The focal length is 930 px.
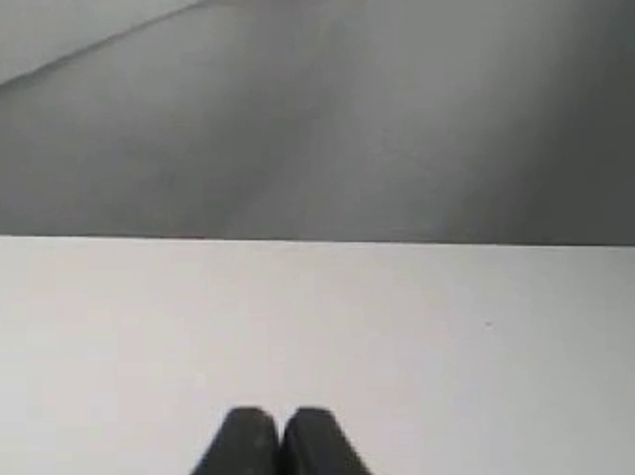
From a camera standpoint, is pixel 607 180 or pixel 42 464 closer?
pixel 42 464

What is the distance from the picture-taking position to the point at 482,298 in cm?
64.2

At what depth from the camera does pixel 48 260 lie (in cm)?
67.7

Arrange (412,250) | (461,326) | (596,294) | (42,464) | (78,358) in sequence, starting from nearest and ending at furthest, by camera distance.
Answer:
(42,464) < (78,358) < (461,326) < (596,294) < (412,250)

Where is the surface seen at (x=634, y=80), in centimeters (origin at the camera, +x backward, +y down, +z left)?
(-86.9, -14.1, -28.4)

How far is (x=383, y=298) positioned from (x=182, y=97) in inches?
12.70

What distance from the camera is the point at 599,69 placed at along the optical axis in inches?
33.94

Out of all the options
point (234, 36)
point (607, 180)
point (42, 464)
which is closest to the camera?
point (42, 464)

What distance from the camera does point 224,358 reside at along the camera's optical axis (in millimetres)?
567

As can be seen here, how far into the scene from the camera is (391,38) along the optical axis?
83.8cm

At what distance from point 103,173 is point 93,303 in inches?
11.44

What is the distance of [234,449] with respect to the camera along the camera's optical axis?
0.10 m

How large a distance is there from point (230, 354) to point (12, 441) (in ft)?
0.46

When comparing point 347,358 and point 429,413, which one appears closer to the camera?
point 429,413

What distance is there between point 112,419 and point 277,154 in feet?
1.39

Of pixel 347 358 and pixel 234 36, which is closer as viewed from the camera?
pixel 347 358

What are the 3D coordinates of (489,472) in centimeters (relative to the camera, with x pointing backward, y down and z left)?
(-48.0, 12.0, -8.8)

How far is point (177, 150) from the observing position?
880mm

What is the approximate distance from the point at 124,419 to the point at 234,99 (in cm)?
41.7

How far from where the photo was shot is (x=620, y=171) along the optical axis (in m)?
0.91

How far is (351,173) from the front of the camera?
0.90 meters

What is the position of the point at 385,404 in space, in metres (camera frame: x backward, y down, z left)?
(-0.530, 0.095, -0.039)

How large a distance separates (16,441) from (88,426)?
3.8 cm
